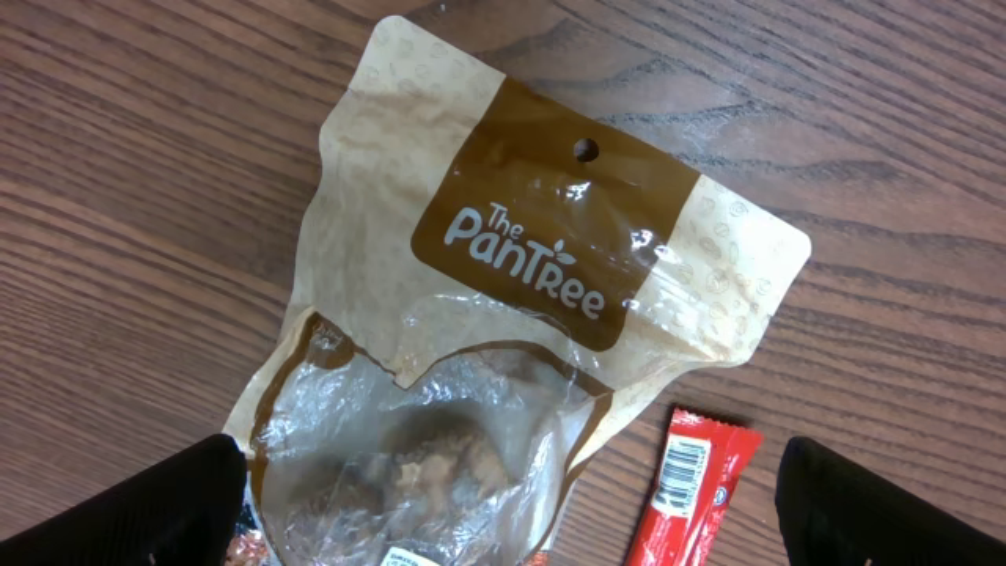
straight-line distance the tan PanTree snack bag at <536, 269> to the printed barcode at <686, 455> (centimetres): 10
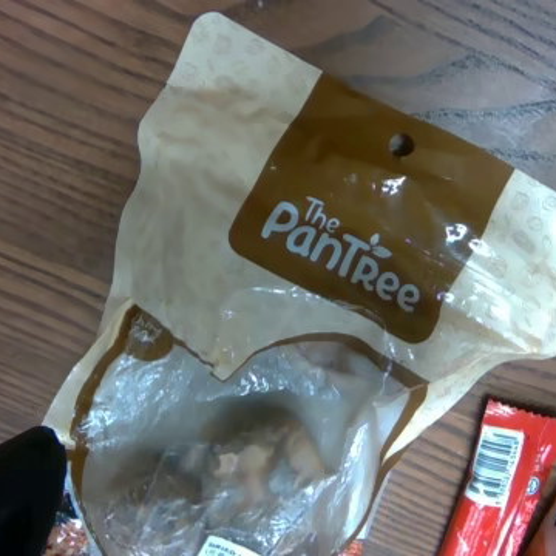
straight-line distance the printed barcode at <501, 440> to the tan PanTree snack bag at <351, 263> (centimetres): 9
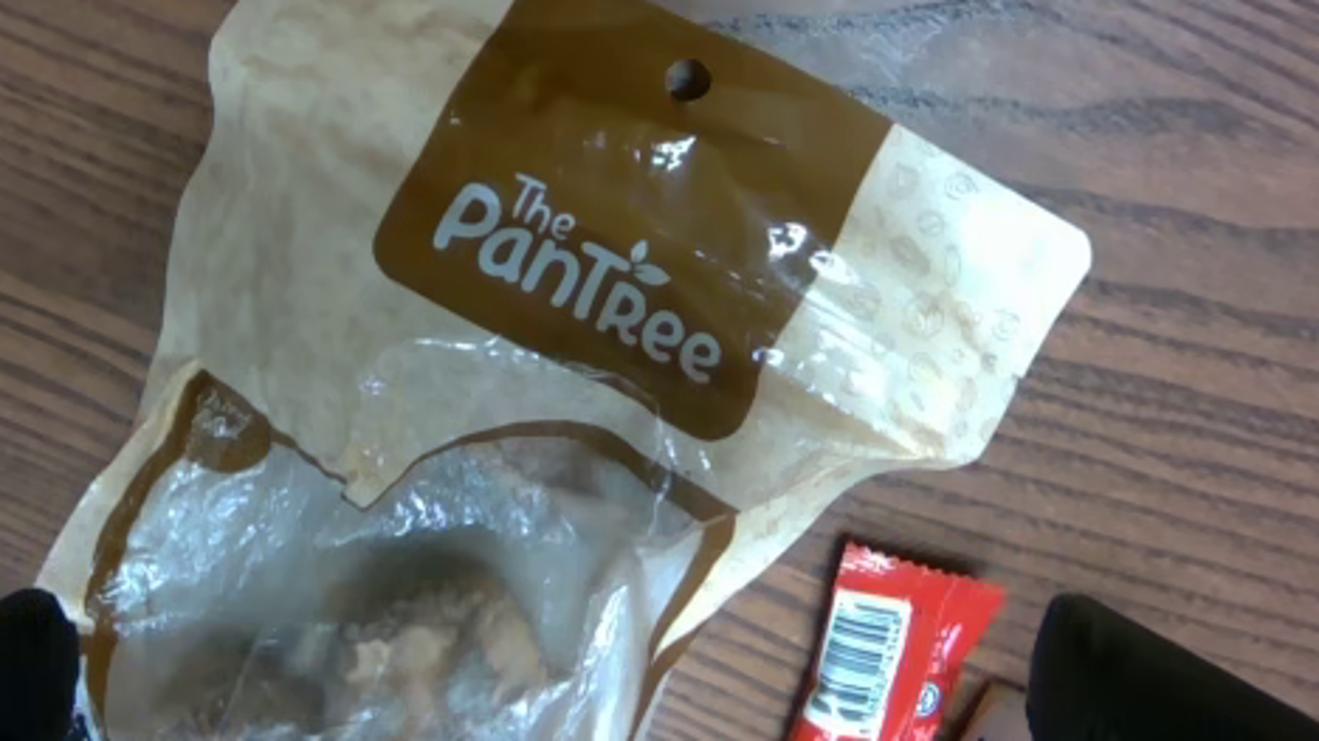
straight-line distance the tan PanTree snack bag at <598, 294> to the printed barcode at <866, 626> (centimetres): 10
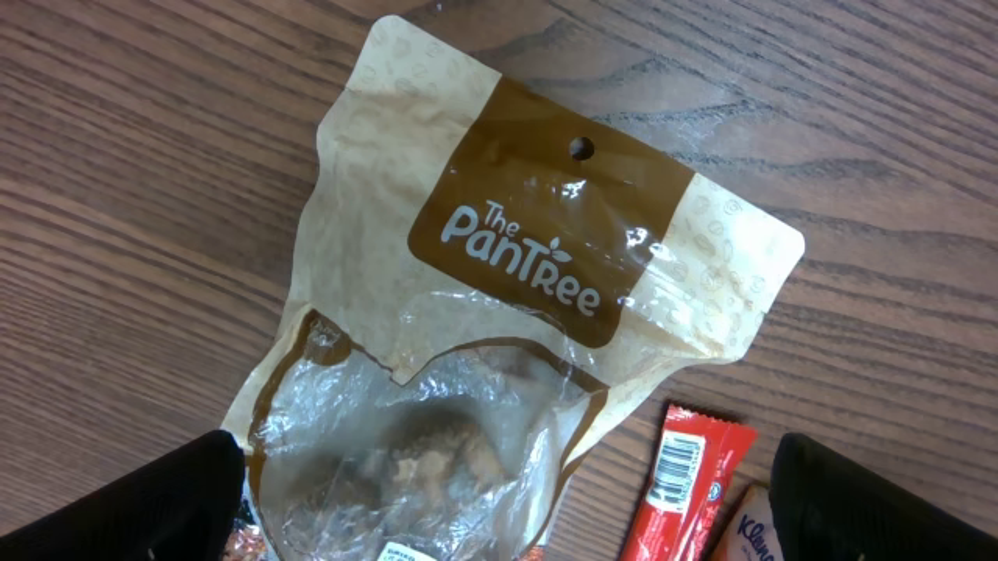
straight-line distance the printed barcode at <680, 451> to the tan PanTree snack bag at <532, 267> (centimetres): 10
